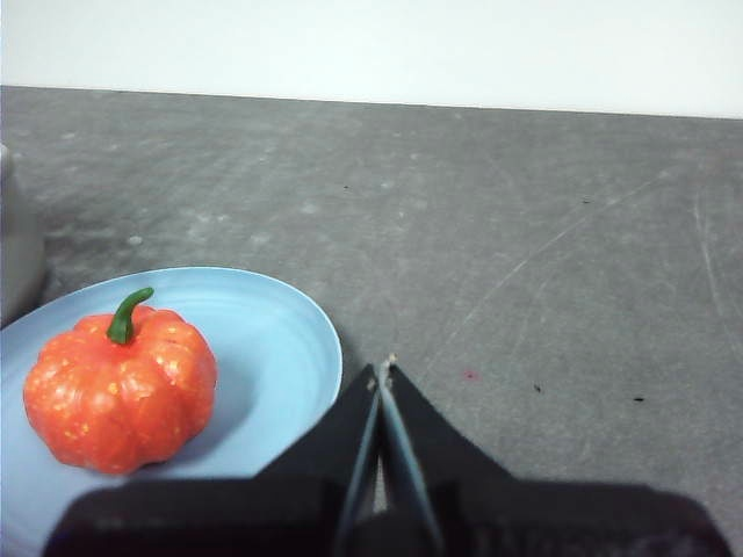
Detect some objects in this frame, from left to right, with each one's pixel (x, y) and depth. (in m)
gray pot: [22, 269], 0.311 m
orange toy pumpkin: [122, 392], 0.219 m
blue plate: [278, 353], 0.311 m

